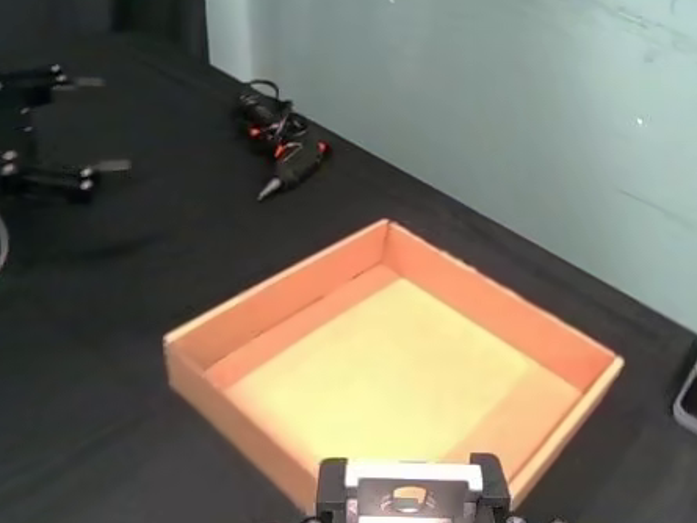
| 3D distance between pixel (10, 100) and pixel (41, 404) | 19 centimeters |
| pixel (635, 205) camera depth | 75 centimeters |
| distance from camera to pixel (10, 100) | 39 centimeters |
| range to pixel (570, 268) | 52 centimeters |
